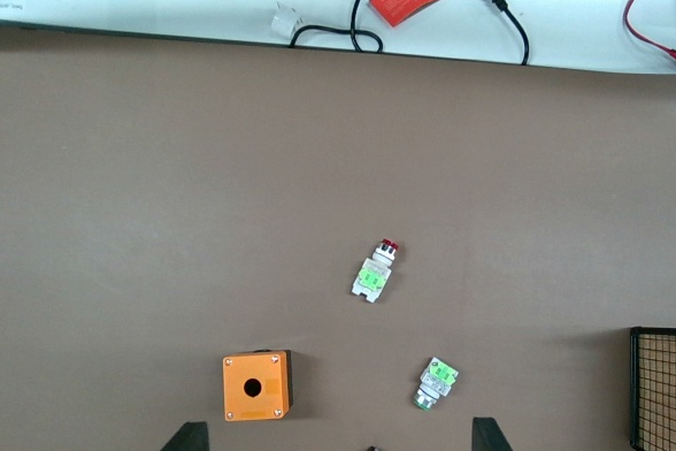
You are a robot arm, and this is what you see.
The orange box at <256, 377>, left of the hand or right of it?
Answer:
left
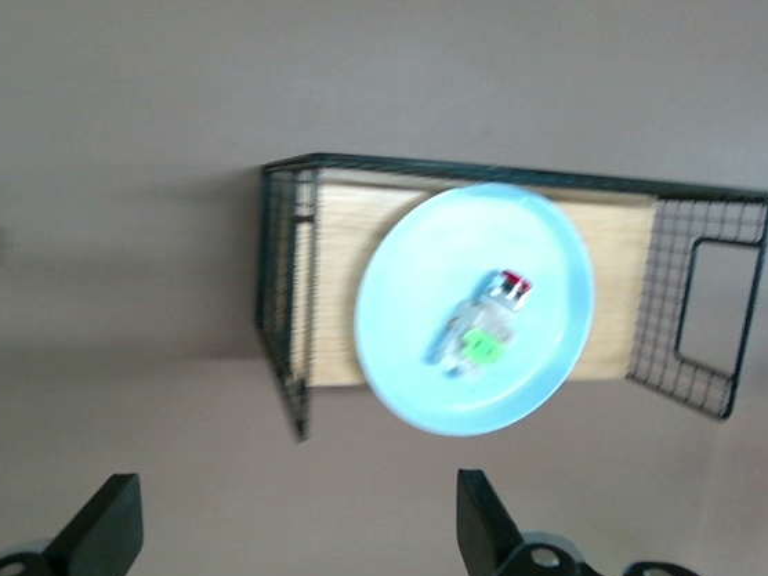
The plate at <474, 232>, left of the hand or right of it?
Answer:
right
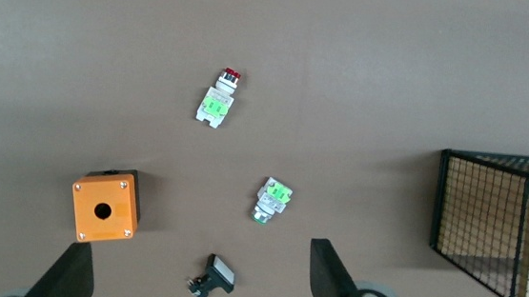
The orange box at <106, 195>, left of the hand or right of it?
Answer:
left
